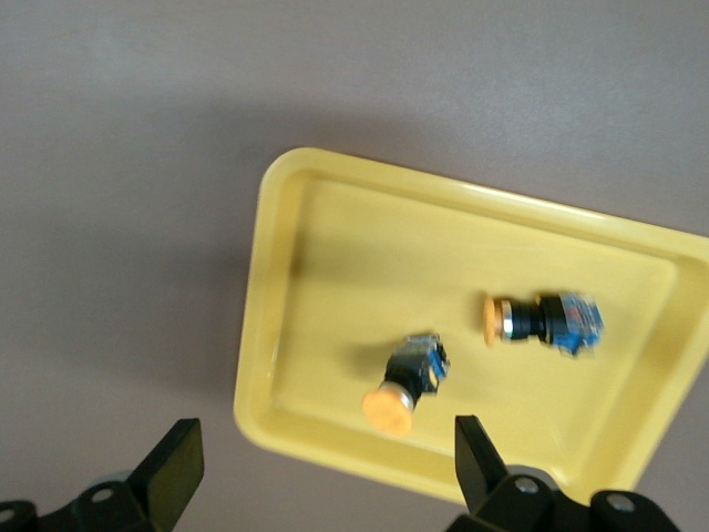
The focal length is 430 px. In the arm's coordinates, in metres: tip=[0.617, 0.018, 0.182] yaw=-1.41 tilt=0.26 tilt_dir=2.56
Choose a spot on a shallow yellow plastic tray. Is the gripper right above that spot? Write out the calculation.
Shallow yellow plastic tray: at (374, 254)
Where the gripper would land: (382, 272)
Error right in the picture ≈ -0.006 m
Error up in the picture ≈ 0.015 m
Picture right, in the arm's axes = (cos(yaw), sin(yaw)) = (cos(-1.41), sin(-1.41)) = (0.160, -0.987)
Picture up, in the arm's axes = (-sin(yaw), cos(yaw)) = (0.987, 0.160)
Move = error right * picture right + error up * picture up = -0.006 * (0.160, -0.987) + 0.015 * (0.987, 0.160) = (0.014, 0.008) m
New position = tip + move = (0.617, 0.018) + (0.014, 0.008) = (0.631, 0.026) m
Length of the move = sqrt(0.014^2 + 0.008^2) = 0.016 m
Lined up (within 0.02 m)? 0.016 < 0.02, so yes
